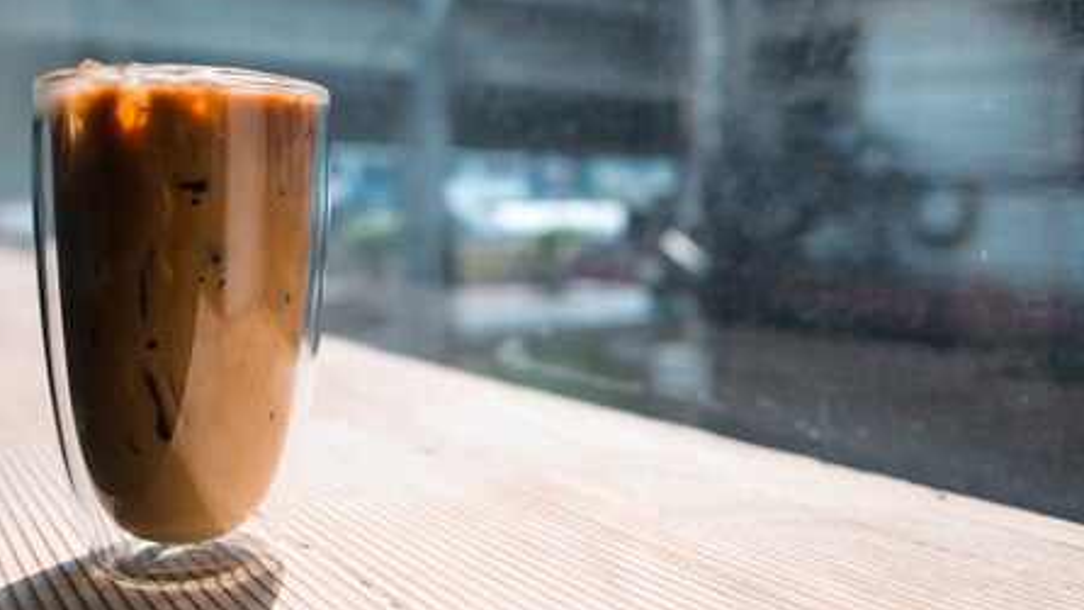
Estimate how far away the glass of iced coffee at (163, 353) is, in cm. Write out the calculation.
Endpoints: (180, 63), (180, 581)
Actual size ≈ 20.2 cm
Size in the image = 581 - 63 = 518 px
Focal length ≈ 910 px
Distance from the camera = focal length × actual size / size in the image = 910 × 20.2 / 518 = 35.5 cm
